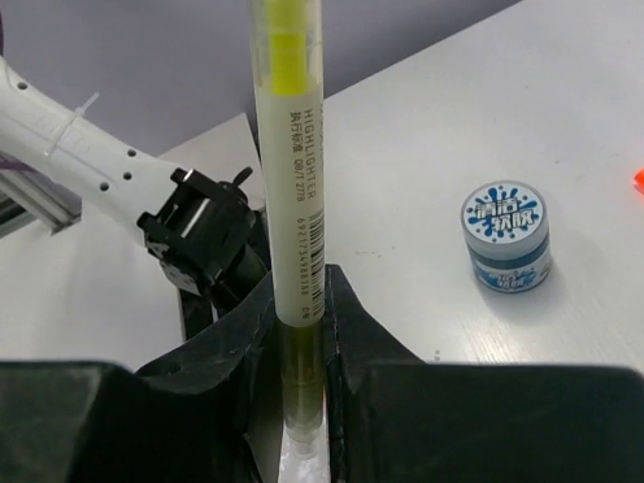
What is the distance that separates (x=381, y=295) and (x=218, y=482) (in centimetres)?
40.5

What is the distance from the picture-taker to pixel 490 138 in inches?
20.49

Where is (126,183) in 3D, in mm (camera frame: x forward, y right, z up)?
(400, -154, 46)

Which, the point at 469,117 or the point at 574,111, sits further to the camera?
the point at 469,117

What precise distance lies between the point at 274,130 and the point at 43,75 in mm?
644

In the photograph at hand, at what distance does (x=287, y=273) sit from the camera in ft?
0.31

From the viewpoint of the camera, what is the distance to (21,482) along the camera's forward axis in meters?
0.03

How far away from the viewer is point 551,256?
0.42 m

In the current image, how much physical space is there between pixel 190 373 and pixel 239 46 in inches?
24.76

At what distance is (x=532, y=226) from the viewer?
36.8 cm

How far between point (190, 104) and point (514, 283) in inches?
18.89

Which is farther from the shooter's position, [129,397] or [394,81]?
[394,81]

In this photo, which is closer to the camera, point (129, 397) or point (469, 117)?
point (129, 397)

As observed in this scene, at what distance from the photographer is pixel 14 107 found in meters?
0.39

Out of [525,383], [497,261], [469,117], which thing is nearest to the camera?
[525,383]

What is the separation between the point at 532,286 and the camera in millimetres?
412

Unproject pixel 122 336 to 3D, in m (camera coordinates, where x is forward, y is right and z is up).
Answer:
(0.553, -0.213, -0.102)

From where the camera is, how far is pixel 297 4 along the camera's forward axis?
65 millimetres

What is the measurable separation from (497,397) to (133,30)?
0.66 m

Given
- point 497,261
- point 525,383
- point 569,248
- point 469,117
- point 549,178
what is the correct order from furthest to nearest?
point 469,117 > point 549,178 > point 569,248 > point 497,261 > point 525,383

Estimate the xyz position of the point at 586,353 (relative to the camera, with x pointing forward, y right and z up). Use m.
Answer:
(0.373, 0.193, -0.082)

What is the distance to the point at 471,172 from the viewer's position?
1.656 feet

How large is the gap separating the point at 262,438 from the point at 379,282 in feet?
1.26
